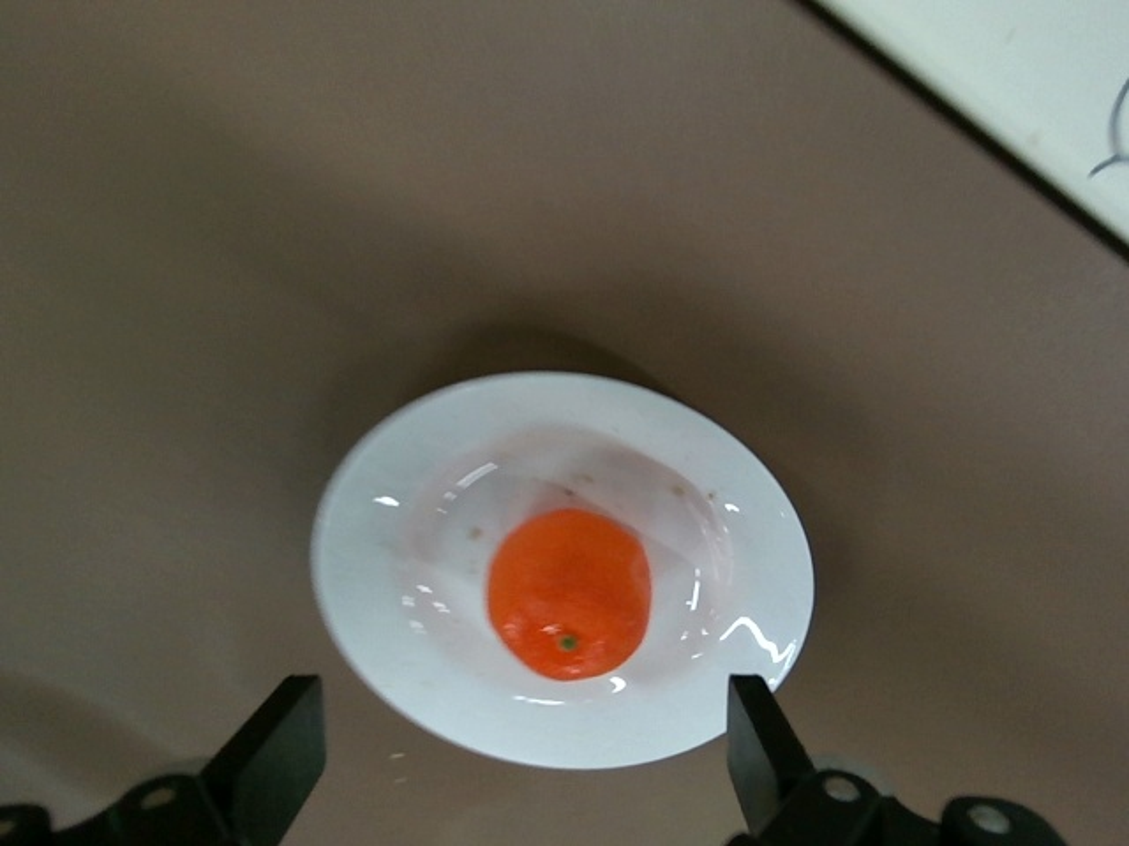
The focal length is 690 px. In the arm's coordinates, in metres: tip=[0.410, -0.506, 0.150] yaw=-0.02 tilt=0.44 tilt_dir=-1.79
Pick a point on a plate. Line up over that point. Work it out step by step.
Plate: pixel (487, 453)
Going straight down, the gripper lands at: (573, 417)
Error right in the picture ≈ -0.039 m
Error up in the picture ≈ -0.021 m
Picture right, in the arm's axes = (cos(yaw), sin(yaw)) = (cos(-0.02), sin(-0.02)) = (1.000, -0.020)
Picture up, in the arm's axes = (-sin(yaw), cos(yaw)) = (0.020, 1.000)
Move = error right × picture right + error up × picture up = -0.039 × (1.000, -0.020) + (-0.021) × (0.020, 1.000) = (-0.039, -0.020) m
New position = tip + move = (0.410, -0.506) + (-0.039, -0.020) = (0.371, -0.526) m
Distance to move = √((-0.039)² + (-0.020)²) = 0.044 m
Lined up to begin with (within 0.02 m)? 0.044 ≥ 0.02, so no
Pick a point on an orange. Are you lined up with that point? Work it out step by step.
Orange: pixel (570, 571)
Going straight down, the gripper lands at: (573, 417)
Error right in the picture ≈ -0.001 m
Error up in the picture ≈ -0.062 m
Picture right, in the arm's axes = (cos(yaw), sin(yaw)) = (cos(-0.02), sin(-0.02)) = (1.000, -0.020)
Picture up, in the arm's axes = (-sin(yaw), cos(yaw)) = (0.020, 1.000)
Move = error right × picture right + error up × picture up = -0.001 × (1.000, -0.020) + (-0.062) × (0.020, 1.000) = (-0.002, -0.062) m
New position = tip + move = (0.410, -0.506) + (-0.002, -0.062) = (0.408, -0.568) m
Distance to move = √((-0.002)² + (-0.062)²) = 0.062 m
Lined up (within 0.02 m)? 0.062 ≥ 0.02, so no
